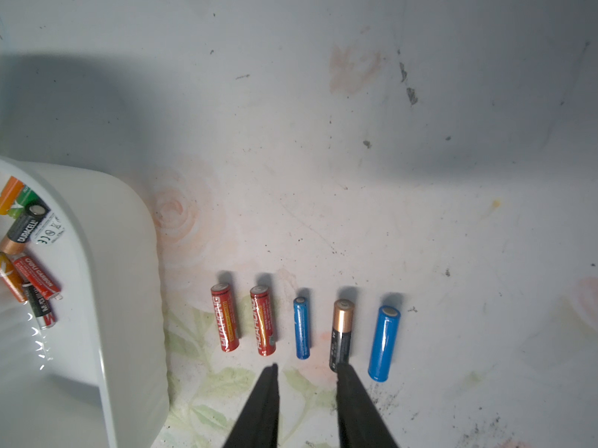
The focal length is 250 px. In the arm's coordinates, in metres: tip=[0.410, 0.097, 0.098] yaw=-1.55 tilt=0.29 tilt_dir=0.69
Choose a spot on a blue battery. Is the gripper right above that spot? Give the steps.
Blue battery: at (388, 314)
Spot straight below the gripper: (322, 276)
Gap right in the image ≈ 0.045 m
Gap up in the image ≈ -0.017 m
Image right, in the arm's axes = (cos(yaw), sin(yaw)) = (cos(-1.55), sin(-1.55)) = (0.021, -1.000)
Image up, in the arm's axes = (-sin(yaw), cos(yaw)) = (1.000, 0.021)
Move = gap right × image right + gap up × image up = 0.045 × (0.021, -1.000) + (-0.017) × (1.000, 0.021) = (-0.016, -0.045) m
Goal = tip + move = (0.410, 0.097) + (-0.016, -0.045) = (0.394, 0.052) m
Distance to move = √((-0.016)² + (-0.045)²) = 0.048 m
Lined up (within 0.02 m)? 0.048 ≥ 0.02, so no
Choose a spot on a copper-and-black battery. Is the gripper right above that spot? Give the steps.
Copper-and-black battery: at (45, 316)
Spot straight below the gripper: (322, 276)
Gap right in the image ≈ -0.247 m
Gap up in the image ≈ -0.053 m
Image right, in the arm's axes = (cos(yaw), sin(yaw)) = (cos(-1.55), sin(-1.55)) = (0.021, -1.000)
Image up, in the arm's axes = (-sin(yaw), cos(yaw)) = (1.000, 0.021)
Move = gap right × image right + gap up × image up = -0.247 × (0.021, -1.000) + (-0.053) × (1.000, 0.021) = (-0.058, 0.246) m
Goal = tip + move = (0.410, 0.097) + (-0.058, 0.246) = (0.352, 0.343) m
Distance to move = √((-0.058)² + 0.246²) = 0.253 m
Lined up (within 0.02 m)? 0.253 ≥ 0.02, so no
